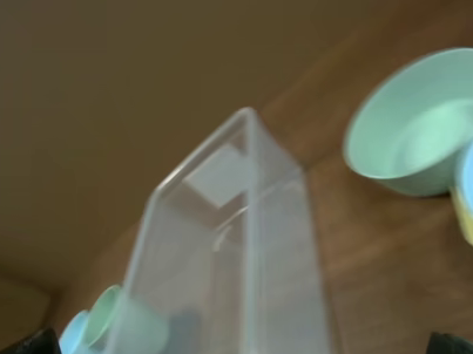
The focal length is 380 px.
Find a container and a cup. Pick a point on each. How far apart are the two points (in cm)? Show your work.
Container: at (224, 270), depth ≈ 44.6 cm
Cup: at (117, 308), depth ≈ 36.2 cm
Offset in the image plane ≈ 9.9 cm
Depth offset = 44.6 − 36.2 = 8.4 cm
Total distance = √(offset in the image plane² + depth offset²) = √(9.9² + 8.4²) = 13.0 cm
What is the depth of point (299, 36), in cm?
55.8
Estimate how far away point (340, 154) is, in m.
0.402
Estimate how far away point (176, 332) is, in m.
0.388
